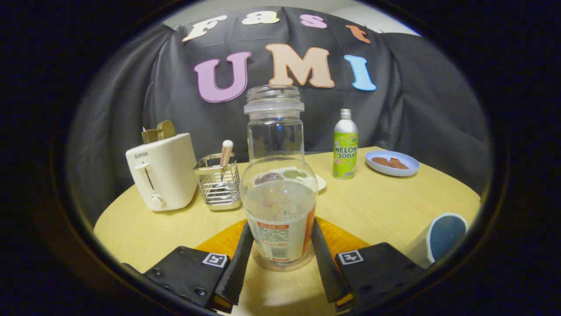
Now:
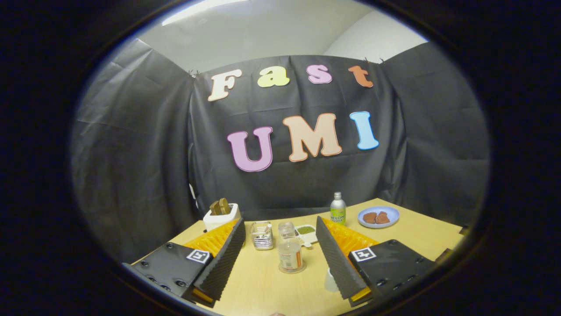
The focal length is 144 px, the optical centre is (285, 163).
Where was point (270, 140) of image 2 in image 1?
[246, 65]
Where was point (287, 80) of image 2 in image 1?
[277, 19]
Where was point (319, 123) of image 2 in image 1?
[309, 54]
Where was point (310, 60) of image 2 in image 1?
[305, 12]
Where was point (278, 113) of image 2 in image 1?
[261, 43]
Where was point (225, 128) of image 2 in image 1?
[195, 61]
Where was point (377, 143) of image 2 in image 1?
[374, 87]
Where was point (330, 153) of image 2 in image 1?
[321, 85]
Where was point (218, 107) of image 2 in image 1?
[192, 44]
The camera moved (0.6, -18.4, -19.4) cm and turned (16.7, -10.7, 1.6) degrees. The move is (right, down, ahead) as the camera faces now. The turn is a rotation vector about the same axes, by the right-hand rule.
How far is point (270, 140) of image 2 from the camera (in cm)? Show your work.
Same point in image 1: (246, 65)
Lens distortion: too large to triangulate
Estimated depth ≈ 85.3 cm
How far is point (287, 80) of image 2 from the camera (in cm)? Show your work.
Same point in image 1: (277, 19)
Lens distortion: too large to triangulate
Estimated depth ≈ 85.8 cm
